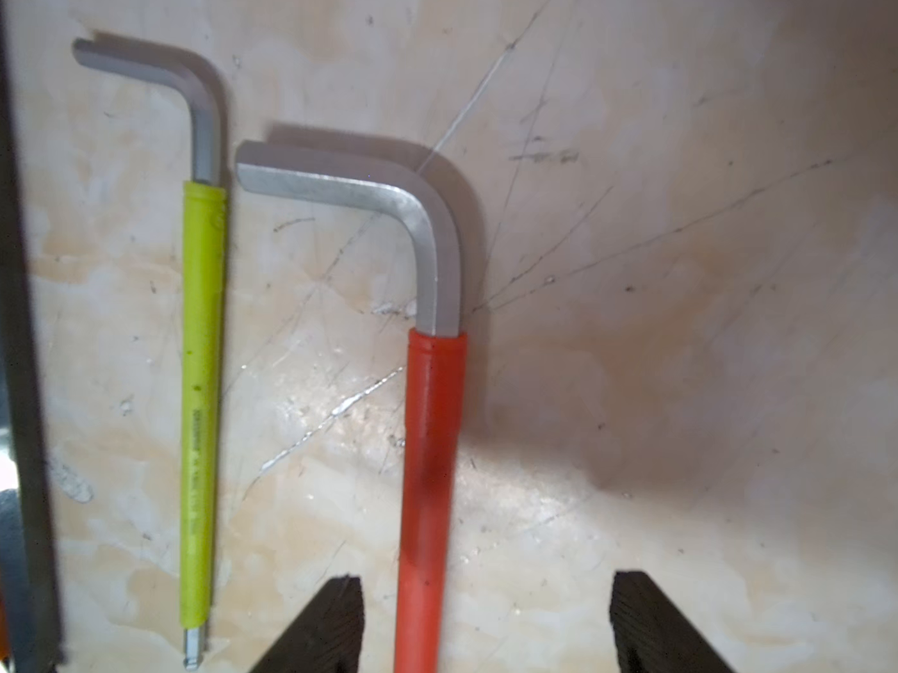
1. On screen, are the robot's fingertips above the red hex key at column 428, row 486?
no
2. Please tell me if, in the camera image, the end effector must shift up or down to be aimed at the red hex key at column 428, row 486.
up
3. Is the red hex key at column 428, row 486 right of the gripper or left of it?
left
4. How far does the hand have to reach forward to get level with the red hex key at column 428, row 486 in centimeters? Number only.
2.3
